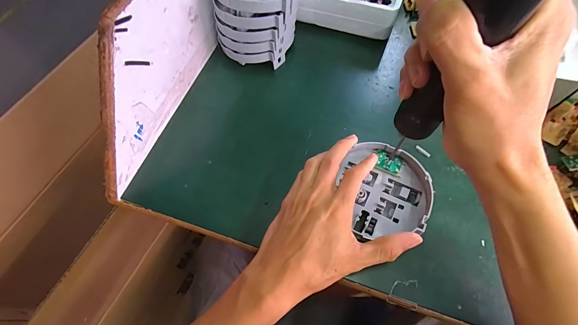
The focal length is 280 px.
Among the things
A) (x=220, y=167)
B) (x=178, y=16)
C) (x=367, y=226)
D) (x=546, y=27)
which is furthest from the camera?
(x=220, y=167)

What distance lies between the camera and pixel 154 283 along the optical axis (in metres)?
0.623

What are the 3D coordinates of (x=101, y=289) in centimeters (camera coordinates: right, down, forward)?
(-31.5, 21.3, 47.3)

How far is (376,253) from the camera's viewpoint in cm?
24.7

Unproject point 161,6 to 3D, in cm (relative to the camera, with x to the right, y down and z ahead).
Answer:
(-13.3, -16.2, 29.4)

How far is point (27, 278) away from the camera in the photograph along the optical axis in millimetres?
621

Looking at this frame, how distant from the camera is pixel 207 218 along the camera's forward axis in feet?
1.466

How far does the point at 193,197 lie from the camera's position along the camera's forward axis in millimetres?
418

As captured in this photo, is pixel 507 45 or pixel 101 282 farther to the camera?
pixel 101 282

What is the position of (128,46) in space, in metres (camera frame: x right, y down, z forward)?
(-0.152, -0.111, 0.268)

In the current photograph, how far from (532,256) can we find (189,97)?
0.377 meters

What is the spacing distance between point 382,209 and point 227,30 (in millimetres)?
282

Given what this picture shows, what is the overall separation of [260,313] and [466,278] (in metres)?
0.192

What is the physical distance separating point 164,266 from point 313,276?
20.54 inches

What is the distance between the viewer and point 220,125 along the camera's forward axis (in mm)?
425

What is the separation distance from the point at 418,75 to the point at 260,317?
21.7 centimetres

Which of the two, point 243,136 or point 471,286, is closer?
point 471,286

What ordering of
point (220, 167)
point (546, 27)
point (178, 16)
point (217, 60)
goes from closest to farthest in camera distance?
point (546, 27), point (178, 16), point (217, 60), point (220, 167)

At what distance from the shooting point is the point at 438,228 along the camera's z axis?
11.34 inches

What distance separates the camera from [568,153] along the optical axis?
310 millimetres

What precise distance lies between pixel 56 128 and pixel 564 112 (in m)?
0.876

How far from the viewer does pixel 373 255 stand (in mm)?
248
